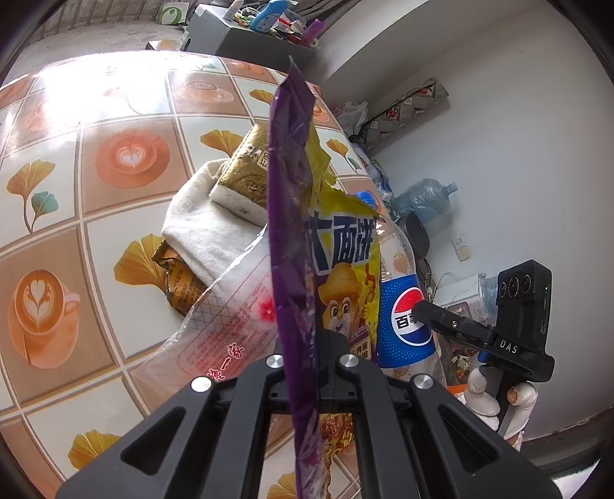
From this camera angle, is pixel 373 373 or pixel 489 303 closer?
pixel 373 373

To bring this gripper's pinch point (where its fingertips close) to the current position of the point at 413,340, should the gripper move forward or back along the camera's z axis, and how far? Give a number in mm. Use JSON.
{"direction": "forward", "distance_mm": 45}

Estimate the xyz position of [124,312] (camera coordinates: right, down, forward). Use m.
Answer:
(-0.108, 0.032, 0.106)

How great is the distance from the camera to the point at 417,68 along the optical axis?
1.06m

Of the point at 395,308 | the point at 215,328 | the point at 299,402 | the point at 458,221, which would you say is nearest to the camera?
the point at 299,402

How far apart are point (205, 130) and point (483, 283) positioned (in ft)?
5.36

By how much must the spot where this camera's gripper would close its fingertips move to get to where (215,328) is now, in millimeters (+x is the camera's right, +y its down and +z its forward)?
(-49, 3, -14)

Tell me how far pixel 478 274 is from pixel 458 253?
21.8cm

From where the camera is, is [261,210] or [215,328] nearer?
[215,328]

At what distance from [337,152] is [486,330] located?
298 millimetres

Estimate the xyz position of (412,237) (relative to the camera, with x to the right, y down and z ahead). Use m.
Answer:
(0.521, -0.101, 1.083)

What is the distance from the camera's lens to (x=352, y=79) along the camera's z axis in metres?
1.03

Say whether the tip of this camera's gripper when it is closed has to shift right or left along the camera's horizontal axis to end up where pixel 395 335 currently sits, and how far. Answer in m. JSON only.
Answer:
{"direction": "right", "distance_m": 0.074}

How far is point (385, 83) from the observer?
114.8 centimetres

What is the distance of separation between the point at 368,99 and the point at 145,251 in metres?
1.65

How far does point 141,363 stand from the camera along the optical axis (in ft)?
0.33

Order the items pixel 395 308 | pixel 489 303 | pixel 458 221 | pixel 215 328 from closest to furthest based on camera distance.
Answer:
pixel 215 328, pixel 395 308, pixel 489 303, pixel 458 221

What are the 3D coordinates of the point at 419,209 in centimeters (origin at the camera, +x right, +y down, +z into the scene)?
(66.6, -29.0, 127.3)

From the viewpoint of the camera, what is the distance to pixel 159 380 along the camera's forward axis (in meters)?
0.10

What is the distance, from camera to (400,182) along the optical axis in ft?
4.94

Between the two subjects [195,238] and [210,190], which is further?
[210,190]

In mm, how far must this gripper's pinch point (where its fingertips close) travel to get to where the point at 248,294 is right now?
36

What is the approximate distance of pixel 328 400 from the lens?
0.226ft

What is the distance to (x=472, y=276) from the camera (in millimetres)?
1321

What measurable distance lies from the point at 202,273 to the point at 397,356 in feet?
0.53

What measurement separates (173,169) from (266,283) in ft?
0.39

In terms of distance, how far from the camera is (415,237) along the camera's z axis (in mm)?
1114
